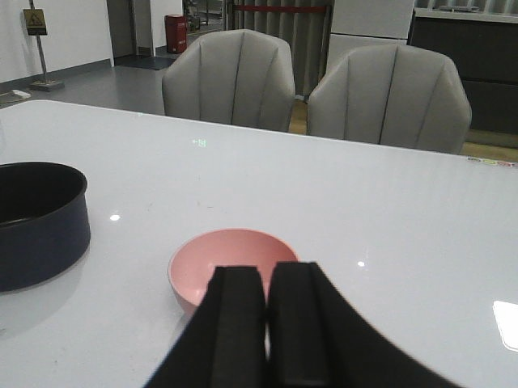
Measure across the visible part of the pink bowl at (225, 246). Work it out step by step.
Real span ≈ 13.0 cm
Edge pixels: (171, 282), (290, 248)
Span in pixels = sqrt((290 - 171)^2 + (282 - 248)^2) = 124 px
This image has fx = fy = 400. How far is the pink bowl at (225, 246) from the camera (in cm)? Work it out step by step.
Depth = focal length * real span / span in pixels = 400 * 13.0 / 124 = 41.9 cm
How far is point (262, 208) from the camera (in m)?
0.62
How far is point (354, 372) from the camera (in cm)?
6.7
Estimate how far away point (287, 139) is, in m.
0.90
